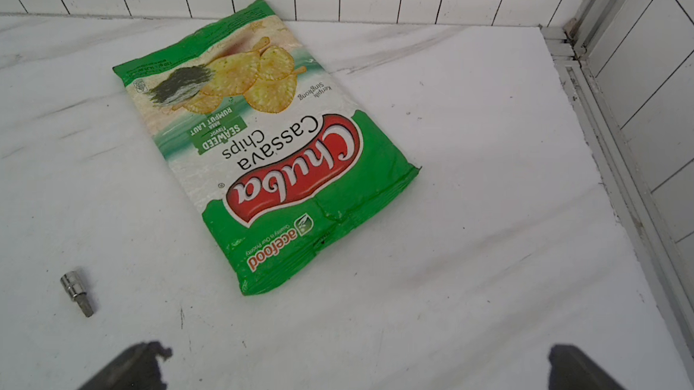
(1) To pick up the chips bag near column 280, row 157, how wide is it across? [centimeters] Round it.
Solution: 17
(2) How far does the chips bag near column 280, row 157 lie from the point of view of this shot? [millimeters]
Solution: 374
